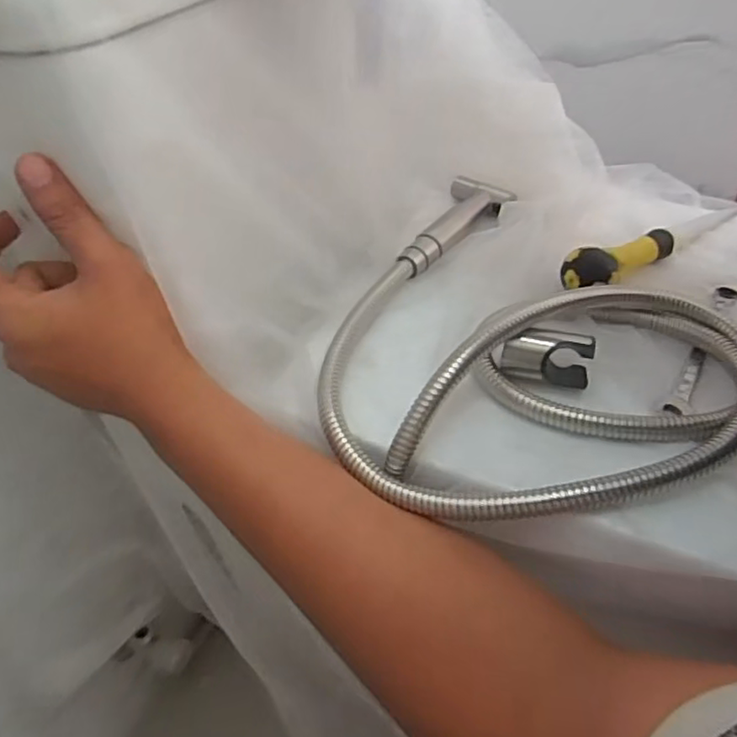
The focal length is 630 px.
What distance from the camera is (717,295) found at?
429mm

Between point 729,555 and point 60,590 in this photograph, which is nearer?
point 729,555

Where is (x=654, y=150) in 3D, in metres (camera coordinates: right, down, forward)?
(0.354, -0.271, 0.770)

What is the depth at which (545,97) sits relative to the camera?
48.7 centimetres

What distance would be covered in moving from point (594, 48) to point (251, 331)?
0.590 metres

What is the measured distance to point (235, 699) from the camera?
688 millimetres

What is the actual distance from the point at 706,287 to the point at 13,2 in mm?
435

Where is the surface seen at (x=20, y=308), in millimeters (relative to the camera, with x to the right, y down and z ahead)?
(-172, -30, 306)

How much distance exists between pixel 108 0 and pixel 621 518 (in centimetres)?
33.2

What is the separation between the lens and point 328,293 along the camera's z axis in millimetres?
430

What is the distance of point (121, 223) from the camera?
30.9cm

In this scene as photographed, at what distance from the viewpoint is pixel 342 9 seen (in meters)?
0.383

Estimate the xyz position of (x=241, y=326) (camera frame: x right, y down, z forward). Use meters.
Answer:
(-0.068, -0.023, 0.334)

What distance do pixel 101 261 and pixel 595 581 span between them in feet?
0.955

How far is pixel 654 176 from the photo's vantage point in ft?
1.692

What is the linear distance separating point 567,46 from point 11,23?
62.6 cm

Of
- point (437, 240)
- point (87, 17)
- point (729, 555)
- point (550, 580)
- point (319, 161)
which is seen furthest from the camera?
point (437, 240)

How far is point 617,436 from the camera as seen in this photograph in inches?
13.38

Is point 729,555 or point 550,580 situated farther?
point 550,580

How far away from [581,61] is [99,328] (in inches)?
25.74

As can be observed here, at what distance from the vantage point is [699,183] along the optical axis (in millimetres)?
773

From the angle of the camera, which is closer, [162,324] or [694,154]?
[162,324]

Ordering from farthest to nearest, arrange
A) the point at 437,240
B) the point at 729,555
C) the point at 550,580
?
the point at 437,240, the point at 550,580, the point at 729,555
